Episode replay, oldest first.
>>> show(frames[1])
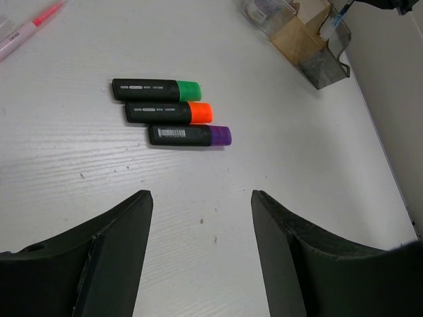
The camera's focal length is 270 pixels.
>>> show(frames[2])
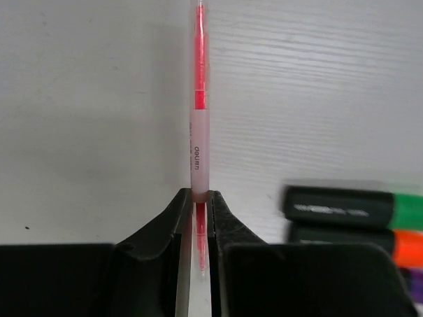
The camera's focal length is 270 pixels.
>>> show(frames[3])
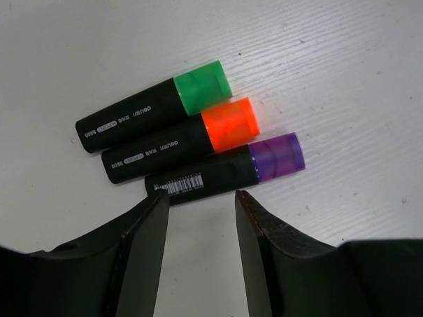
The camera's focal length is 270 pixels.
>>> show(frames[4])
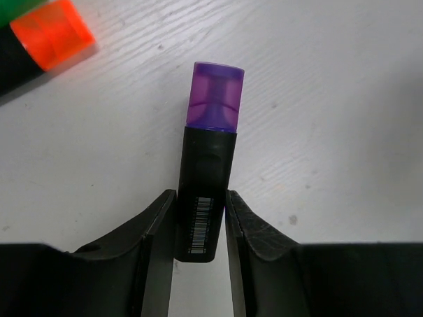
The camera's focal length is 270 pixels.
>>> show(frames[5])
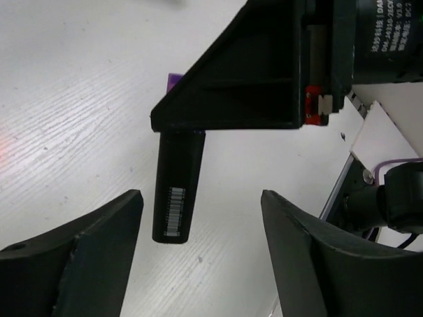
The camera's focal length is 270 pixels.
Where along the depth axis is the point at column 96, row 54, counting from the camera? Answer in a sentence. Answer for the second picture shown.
The depth of the point at column 96, row 54 is 16.6 cm.
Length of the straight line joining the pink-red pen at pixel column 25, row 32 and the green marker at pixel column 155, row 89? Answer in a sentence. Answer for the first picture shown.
Between the pink-red pen at pixel column 25, row 32 and the green marker at pixel column 155, row 89, the distance is 12.6 cm.
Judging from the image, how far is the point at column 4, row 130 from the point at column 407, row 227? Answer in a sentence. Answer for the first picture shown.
A straight line from the point at column 4, row 130 to the point at column 407, row 227 would be 74.3 cm long.
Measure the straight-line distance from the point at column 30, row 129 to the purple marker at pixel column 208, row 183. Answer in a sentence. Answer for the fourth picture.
A string stretched from the point at column 30, row 129 to the purple marker at pixel column 208, row 183 would measure 10.8 cm.
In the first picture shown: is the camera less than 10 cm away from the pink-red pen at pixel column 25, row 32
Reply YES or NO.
NO.
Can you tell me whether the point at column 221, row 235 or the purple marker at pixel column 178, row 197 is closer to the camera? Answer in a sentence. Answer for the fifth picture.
Between the point at column 221, row 235 and the purple marker at pixel column 178, row 197, the one closer to the camera is the purple marker at pixel column 178, row 197.
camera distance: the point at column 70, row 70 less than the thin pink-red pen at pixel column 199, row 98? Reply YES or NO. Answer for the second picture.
NO.
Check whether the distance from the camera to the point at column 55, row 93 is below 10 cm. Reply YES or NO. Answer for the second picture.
NO.
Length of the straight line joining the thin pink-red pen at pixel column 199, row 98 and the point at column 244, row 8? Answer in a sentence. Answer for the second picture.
Between the thin pink-red pen at pixel column 199, row 98 and the point at column 244, row 8, the distance is 7.6 cm.
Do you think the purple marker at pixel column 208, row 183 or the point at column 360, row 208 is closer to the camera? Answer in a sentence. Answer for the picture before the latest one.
In the depth comparison of the purple marker at pixel column 208, row 183 and the point at column 360, row 208, the closer one is the purple marker at pixel column 208, row 183.
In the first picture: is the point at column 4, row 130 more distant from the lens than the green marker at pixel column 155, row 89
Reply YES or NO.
NO.
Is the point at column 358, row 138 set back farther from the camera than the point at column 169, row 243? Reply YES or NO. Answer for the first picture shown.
YES.
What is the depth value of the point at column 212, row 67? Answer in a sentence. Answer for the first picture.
Measured from the camera, the point at column 212, row 67 is 39.0 cm away.
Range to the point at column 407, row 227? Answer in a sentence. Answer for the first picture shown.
Looking through the camera, the point at column 407, row 227 is about 60.6 cm away.
